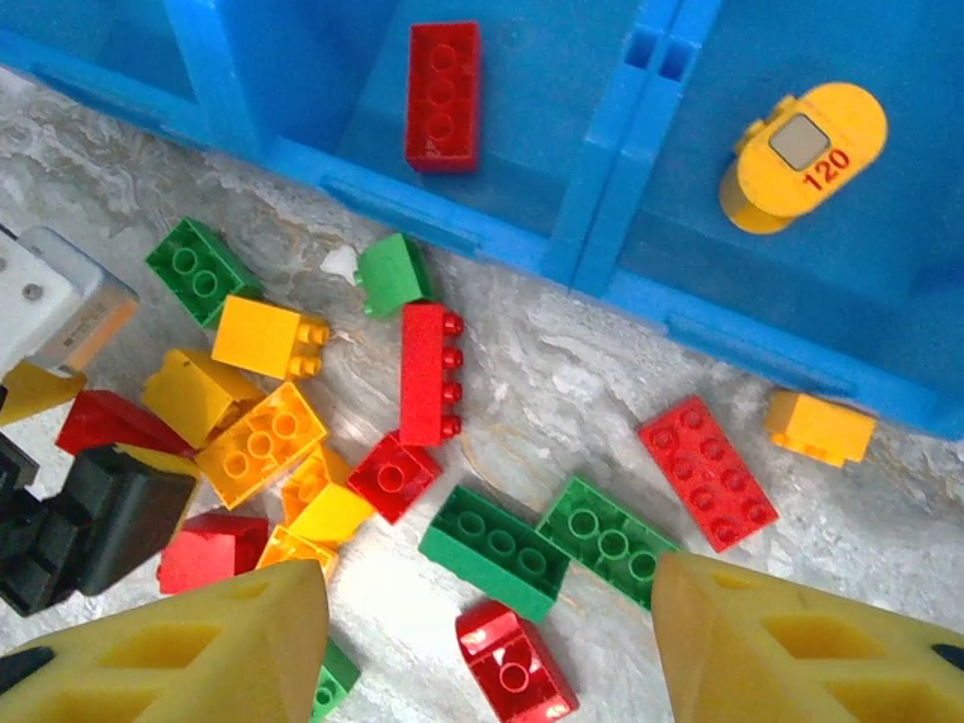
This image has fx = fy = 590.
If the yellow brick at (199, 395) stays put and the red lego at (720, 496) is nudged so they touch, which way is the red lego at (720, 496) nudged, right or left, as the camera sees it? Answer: Left.
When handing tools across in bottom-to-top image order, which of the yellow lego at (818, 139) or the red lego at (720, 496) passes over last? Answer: The yellow lego.
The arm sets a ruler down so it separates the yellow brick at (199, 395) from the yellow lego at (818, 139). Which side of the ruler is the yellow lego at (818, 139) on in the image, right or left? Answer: Right.
